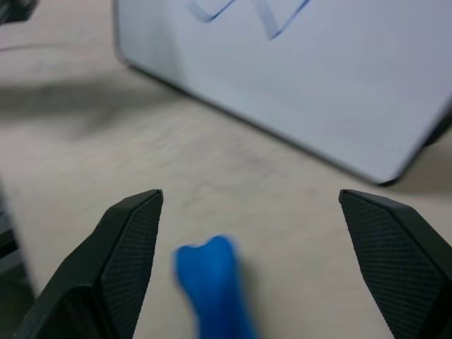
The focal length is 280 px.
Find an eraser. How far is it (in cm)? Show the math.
Position in the image: (212, 283)
Endpoints: (188, 299), (240, 286)
Apparent size = √((240 - 188)² + (299 - 286)²) = 54 px
True size ≈ 2.7 cm
Distance from the camera = focal length × true size / apparent size = 280 × 2.7 / 54 = 14.0 cm
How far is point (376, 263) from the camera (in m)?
0.080
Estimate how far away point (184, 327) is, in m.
0.134
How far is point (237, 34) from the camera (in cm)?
21.4
